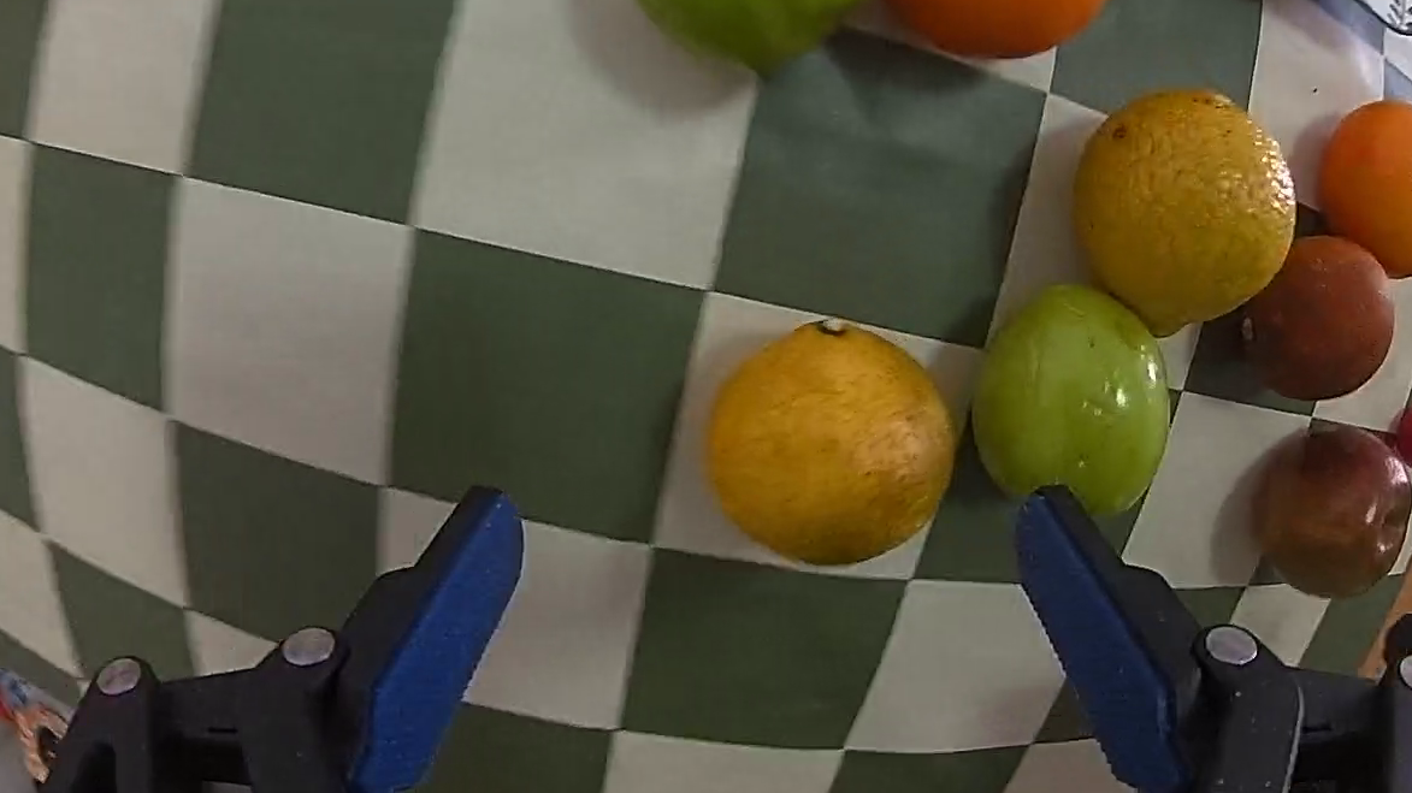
To keep a tool well away from the green apple at pixel (1070, 397), on which side of the yellow lemon at pixel (832, 443) should it wait, left or right in the image? Answer in JSON.
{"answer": "left"}
If the green apple at pixel (1070, 397) were slid sideways to the nearer side edge of the photo, which edge would it reach, left or right? Answer in JSON.
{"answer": "right"}
